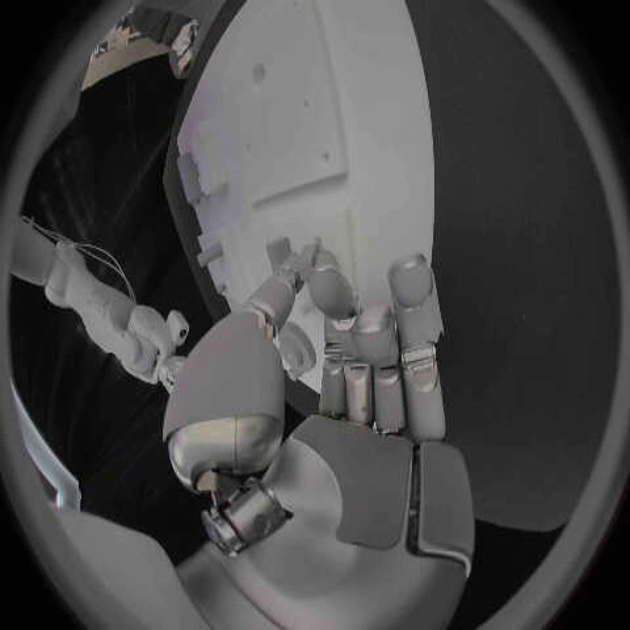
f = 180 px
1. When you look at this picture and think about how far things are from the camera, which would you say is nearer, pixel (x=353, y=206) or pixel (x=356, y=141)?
pixel (x=356, y=141)
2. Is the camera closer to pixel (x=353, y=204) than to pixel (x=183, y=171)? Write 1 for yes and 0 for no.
1
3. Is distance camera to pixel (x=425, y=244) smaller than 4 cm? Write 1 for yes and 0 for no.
0
